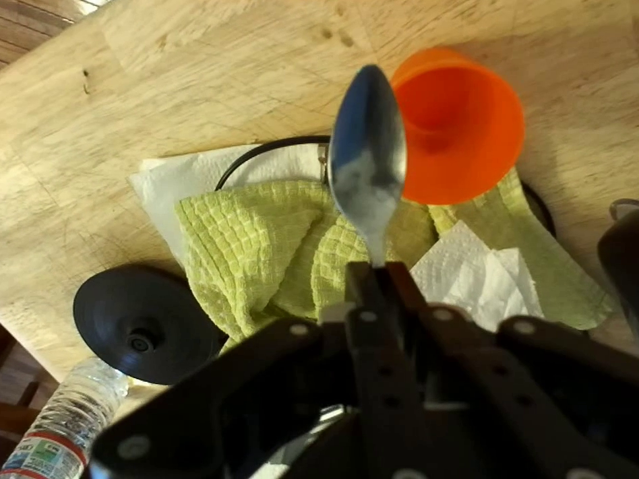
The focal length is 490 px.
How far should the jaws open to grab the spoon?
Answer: The true width of the spoon is 2.4 cm.
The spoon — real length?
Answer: The length of the spoon is about 5.5 cm.
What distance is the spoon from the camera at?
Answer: The depth at the spoon is 15.1 cm.
